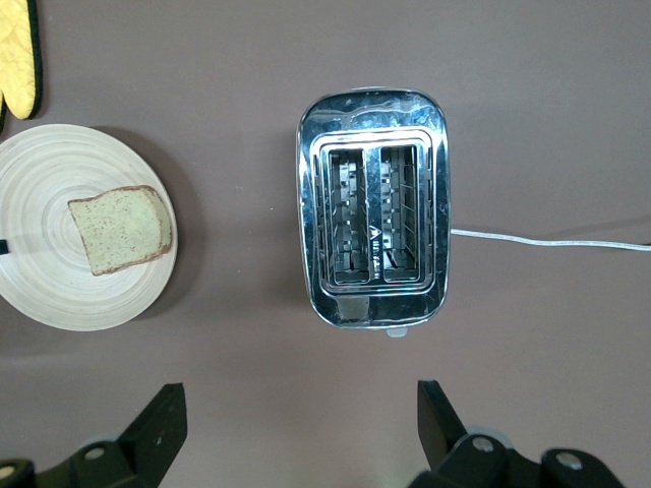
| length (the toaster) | 24.6 centimeters |
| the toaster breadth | 15.3 centimeters |
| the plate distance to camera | 60.6 centimeters |
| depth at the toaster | 40.6 centimeters |
